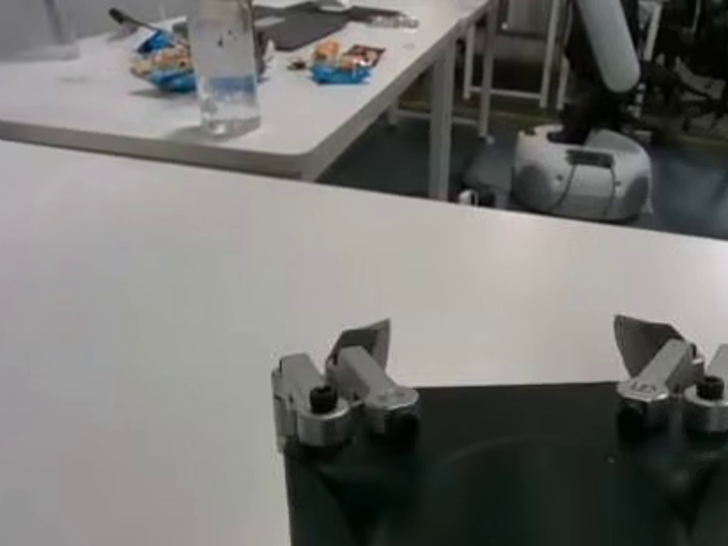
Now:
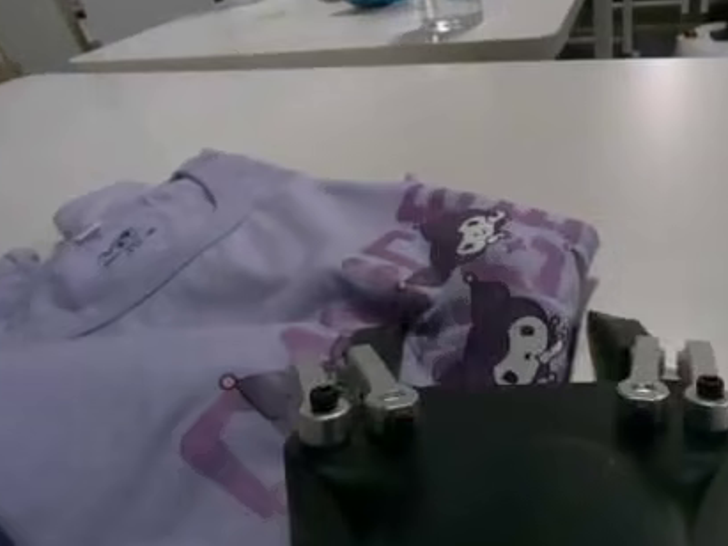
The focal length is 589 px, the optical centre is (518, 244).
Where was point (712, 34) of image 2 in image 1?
[549, 135]
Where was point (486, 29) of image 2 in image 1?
[257, 137]
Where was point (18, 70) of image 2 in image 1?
out of view
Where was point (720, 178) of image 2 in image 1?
[342, 304]
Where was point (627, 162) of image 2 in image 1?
[285, 282]
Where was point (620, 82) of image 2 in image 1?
[328, 209]
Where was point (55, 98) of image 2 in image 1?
out of view
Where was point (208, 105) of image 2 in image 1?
out of view
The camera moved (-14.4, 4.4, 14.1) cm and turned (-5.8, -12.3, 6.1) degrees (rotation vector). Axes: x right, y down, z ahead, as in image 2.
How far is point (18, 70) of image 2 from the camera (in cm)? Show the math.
Match in image 1: out of view, so can't triangulate
Estimated depth ≈ 76.5 cm
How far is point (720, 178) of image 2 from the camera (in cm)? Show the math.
Match in image 1: (342, 304)
Lens distortion: small
Corrected for the turn = (342, 304) rotated by (5.8, 12.3, -6.1) degrees = (478, 254)
Shift in x = 478 − 720 = -242 px
Pixels from centre = 478 − 518 = -40 px
Depth = (focal length × move right − pixels from centre × move ahead) ÷ shift = (589 × (-14.4) − (-40) × 14.1) ÷ (-242) = (-8481.6 − (-564)) ÷ (-242) = -7917.6 ÷ (-242) = 32.7 cm
